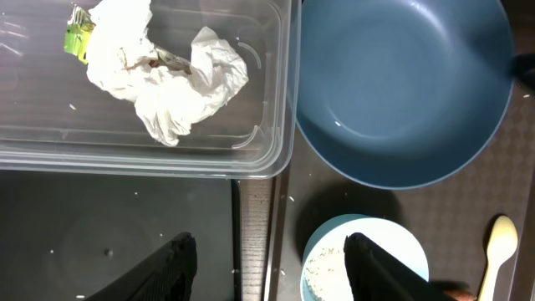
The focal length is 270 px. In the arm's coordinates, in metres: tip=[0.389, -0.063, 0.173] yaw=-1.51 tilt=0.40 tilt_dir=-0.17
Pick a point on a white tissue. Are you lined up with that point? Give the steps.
White tissue: at (175, 97)
Going straight down, the gripper lands at: (251, 172)
Gap right in the image ~ -0.058 m
Gap up in the image ~ 0.065 m
Image right, in the arm's axes = (cos(yaw), sin(yaw)) = (cos(-1.51), sin(-1.51)) = (0.061, -0.998)
Image up, in the arm's axes = (-sin(yaw), cos(yaw)) = (0.998, 0.061)
Move = gap right * image right + gap up * image up = -0.058 * (0.061, -0.998) + 0.065 * (0.998, 0.061) = (0.061, 0.062) m
New position = tip + move = (0.389, -0.063) + (0.061, 0.062) = (0.450, -0.001) m
Distance to move = sqrt(0.061**2 + 0.062**2) = 0.087 m
Lined up (within 0.02 m)? 0.087 >= 0.02, so no
